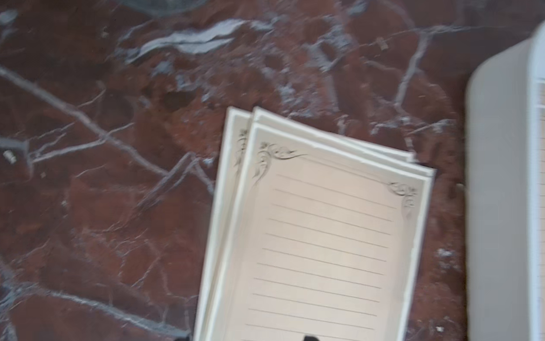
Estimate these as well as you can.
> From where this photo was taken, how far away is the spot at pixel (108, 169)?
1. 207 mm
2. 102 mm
1
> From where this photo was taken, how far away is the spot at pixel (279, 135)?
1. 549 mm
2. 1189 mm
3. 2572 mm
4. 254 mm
4
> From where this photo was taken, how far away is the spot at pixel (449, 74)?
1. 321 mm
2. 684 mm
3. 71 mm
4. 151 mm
1
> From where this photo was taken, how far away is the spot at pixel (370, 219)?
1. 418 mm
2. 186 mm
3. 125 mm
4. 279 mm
4
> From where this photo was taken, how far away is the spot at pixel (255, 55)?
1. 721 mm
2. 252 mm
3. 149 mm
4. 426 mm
2
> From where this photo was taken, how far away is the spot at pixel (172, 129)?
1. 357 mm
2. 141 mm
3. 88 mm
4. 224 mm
4
